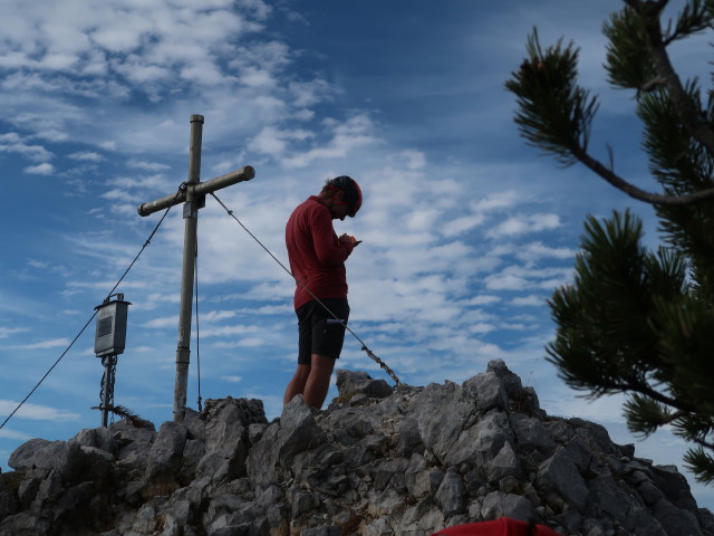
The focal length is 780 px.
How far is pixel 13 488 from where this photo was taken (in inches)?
496

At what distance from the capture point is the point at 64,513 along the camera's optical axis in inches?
478

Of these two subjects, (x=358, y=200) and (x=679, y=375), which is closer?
(x=679, y=375)

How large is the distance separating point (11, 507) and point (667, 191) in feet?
35.1

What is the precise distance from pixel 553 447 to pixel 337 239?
15.2 ft

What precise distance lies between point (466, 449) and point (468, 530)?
3.34 metres

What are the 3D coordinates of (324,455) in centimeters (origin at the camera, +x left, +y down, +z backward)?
(46, 259, -1084)

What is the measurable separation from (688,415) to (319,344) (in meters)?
5.53

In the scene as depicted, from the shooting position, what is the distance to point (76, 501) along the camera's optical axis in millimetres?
12234

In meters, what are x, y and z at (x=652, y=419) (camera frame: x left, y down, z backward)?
(-2.77, 1.42, -7.35)

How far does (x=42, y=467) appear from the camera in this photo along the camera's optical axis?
12680mm

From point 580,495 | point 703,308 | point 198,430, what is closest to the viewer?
point 703,308

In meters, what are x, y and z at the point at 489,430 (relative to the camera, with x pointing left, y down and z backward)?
(-1.67, 2.05, -9.90)

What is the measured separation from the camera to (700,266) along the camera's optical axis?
8.03 meters

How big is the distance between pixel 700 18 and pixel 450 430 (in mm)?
5776

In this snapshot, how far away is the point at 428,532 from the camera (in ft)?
30.8

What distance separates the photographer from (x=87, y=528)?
39.9ft

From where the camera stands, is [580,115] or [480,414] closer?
[580,115]

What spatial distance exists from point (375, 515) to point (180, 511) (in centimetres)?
286

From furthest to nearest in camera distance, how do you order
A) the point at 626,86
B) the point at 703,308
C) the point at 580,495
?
the point at 580,495, the point at 626,86, the point at 703,308

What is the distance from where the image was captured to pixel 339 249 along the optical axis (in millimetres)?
12180

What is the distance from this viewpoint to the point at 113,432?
14117 millimetres

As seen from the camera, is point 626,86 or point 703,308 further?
point 626,86
